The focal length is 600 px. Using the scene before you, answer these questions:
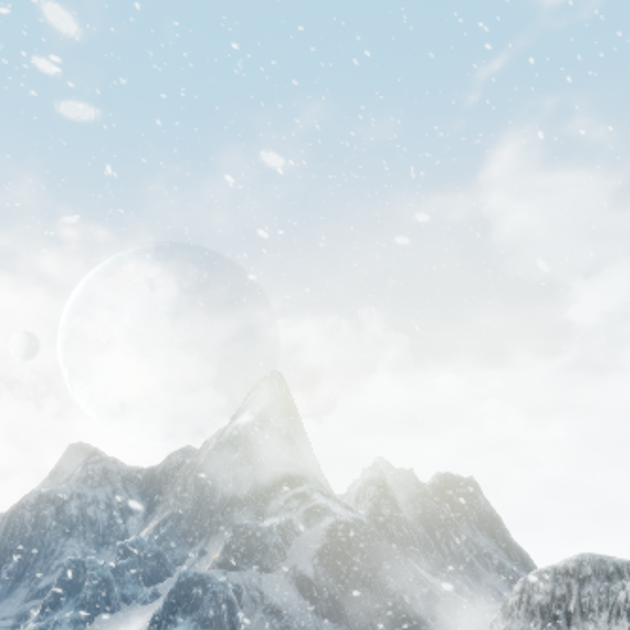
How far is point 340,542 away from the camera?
50724 millimetres

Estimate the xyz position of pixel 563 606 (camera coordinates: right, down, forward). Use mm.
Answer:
(10287, 12757, 26597)

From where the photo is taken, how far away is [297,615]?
42920 millimetres

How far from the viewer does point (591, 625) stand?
25.2 m

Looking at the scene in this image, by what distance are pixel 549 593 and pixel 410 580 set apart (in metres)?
25.1

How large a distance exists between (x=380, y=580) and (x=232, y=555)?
40.1 feet

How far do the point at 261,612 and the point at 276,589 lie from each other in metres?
2.86

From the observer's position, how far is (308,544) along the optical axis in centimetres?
5203

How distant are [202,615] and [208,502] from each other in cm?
2618

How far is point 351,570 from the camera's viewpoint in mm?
48063

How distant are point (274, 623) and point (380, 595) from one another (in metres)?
9.20

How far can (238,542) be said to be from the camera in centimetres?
5006

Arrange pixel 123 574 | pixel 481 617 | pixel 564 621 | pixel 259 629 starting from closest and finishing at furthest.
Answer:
pixel 564 621 < pixel 259 629 < pixel 123 574 < pixel 481 617

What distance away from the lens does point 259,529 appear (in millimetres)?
51585

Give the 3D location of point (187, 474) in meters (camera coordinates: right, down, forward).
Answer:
(-16.11, 20.33, 71.20)

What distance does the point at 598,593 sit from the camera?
2627 cm

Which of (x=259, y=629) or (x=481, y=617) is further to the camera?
(x=481, y=617)

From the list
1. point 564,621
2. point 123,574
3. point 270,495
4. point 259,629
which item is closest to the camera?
point 564,621

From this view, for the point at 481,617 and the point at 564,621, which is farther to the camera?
the point at 481,617

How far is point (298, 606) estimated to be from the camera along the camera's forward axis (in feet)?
145

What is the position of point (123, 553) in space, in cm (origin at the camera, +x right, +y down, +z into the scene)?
(-1972, 2483, 5682)

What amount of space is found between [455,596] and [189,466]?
115 ft

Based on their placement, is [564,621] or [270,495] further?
[270,495]
